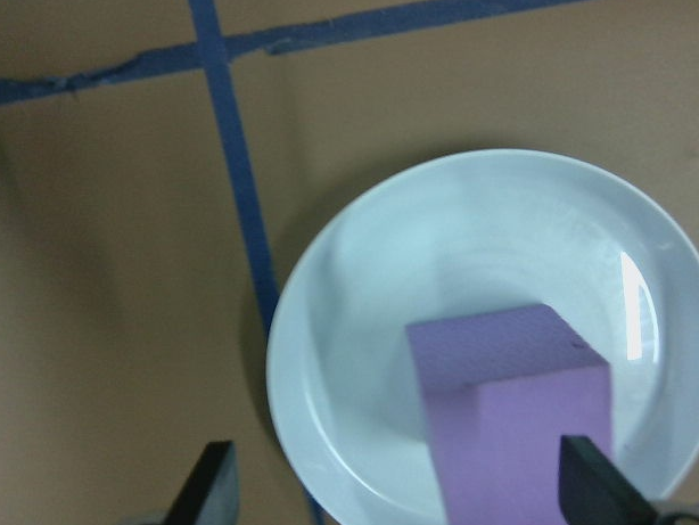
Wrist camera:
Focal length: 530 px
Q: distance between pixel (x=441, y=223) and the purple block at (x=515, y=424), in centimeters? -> ~8.5 centimeters.
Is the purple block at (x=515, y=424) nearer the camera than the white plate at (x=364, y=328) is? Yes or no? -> Yes.
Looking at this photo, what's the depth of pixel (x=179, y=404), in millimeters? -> ~248 millimeters.
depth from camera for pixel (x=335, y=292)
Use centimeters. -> ~22.7 centimeters.
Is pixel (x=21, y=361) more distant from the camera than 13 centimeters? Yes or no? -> Yes.
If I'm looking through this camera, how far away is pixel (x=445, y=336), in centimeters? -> ~21.7 centimeters.
